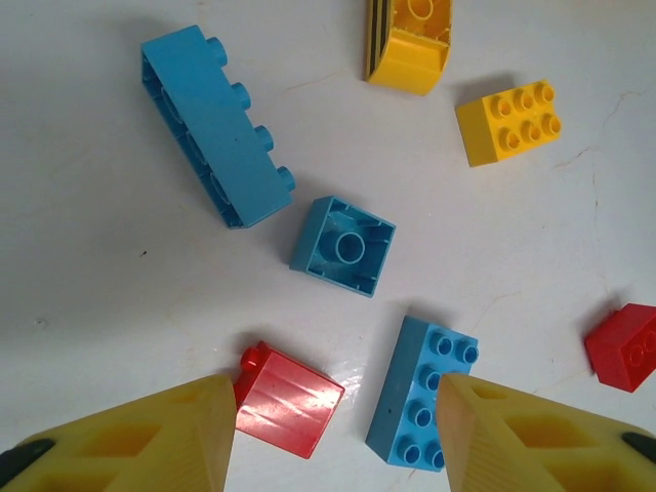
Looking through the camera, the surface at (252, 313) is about 6 inches away.
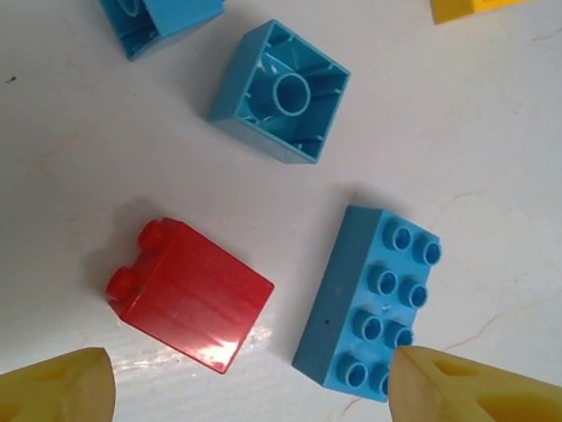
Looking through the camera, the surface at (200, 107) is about 6 inches away.
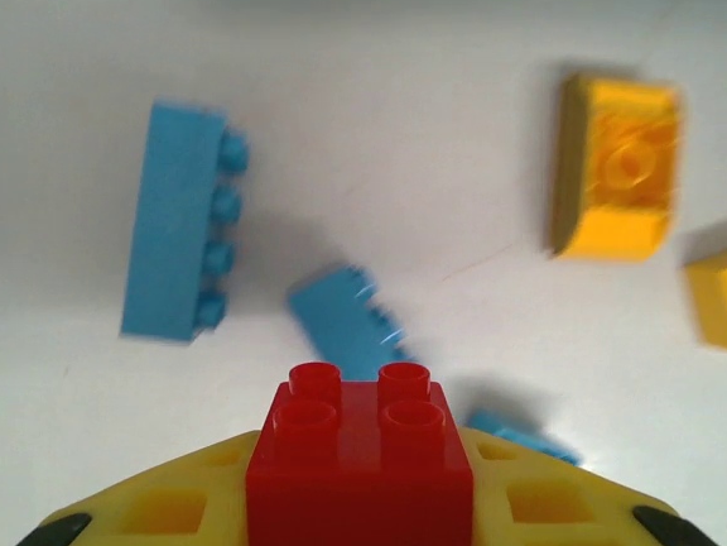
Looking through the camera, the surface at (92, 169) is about 6 inches away.
